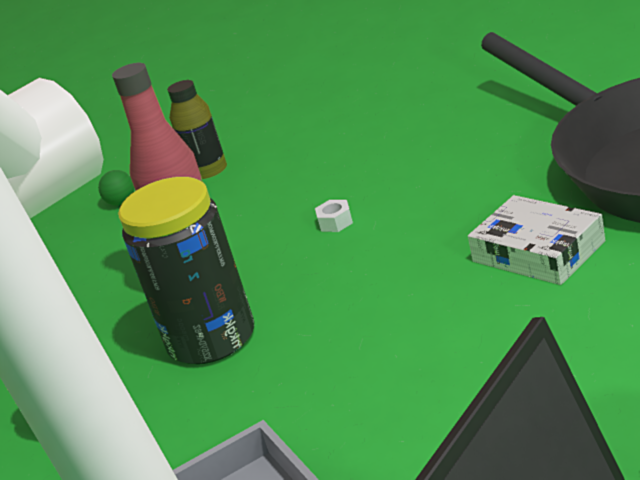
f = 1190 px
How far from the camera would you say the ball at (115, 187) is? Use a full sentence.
The distance between the camera and the ball at (115, 187) comes out to 1.304 meters.
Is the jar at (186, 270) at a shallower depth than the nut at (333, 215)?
Yes.
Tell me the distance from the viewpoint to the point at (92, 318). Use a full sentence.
The distance from the camera to the point at (92, 318) is 1.140 meters.
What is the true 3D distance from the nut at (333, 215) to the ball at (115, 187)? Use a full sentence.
The ball at (115, 187) lies at a distance from the nut at (333, 215) of about 0.279 meters.
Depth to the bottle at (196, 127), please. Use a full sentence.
The distance between the lens and the bottle at (196, 127) is 1.304 meters.
